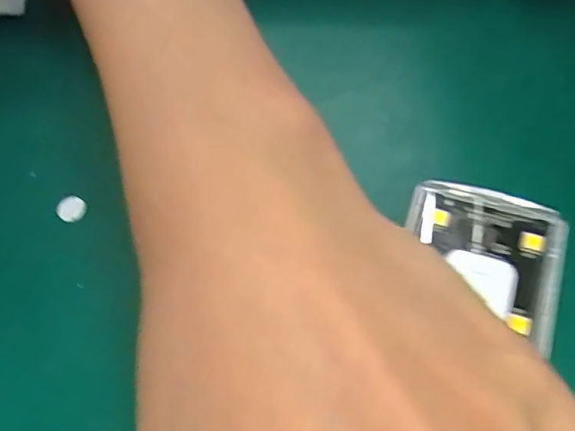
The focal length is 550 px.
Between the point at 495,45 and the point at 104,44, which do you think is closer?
the point at 104,44

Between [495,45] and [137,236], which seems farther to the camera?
[495,45]

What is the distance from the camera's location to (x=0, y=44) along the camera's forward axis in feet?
0.807

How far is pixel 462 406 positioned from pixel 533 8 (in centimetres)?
18.6

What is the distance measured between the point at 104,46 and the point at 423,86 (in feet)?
0.609

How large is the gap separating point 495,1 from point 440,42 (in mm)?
38

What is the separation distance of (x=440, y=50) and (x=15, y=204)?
19.6 cm

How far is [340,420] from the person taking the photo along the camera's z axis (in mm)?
98

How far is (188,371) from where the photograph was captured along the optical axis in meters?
0.112

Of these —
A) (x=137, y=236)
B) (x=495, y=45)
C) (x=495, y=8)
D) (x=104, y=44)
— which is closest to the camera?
(x=137, y=236)

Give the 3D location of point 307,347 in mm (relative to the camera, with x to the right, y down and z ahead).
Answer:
(4, 26, 107)

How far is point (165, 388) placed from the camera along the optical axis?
11.7 cm

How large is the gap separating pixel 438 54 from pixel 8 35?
0.633 ft

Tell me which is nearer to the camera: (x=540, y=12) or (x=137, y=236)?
(x=137, y=236)

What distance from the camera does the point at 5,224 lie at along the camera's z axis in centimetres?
21.9

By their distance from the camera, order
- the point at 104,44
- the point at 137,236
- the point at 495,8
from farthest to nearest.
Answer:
the point at 495,8 > the point at 104,44 > the point at 137,236

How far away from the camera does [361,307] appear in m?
0.111

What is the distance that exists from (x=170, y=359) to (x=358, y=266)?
1.71 inches

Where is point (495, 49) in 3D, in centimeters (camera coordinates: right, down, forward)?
(9.6, -7.7, 25.3)

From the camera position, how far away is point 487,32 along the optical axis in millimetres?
239

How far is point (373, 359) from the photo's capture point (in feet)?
0.343

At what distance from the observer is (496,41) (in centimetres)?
24.5

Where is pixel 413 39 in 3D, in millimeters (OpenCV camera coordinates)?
(59, -82, 257)
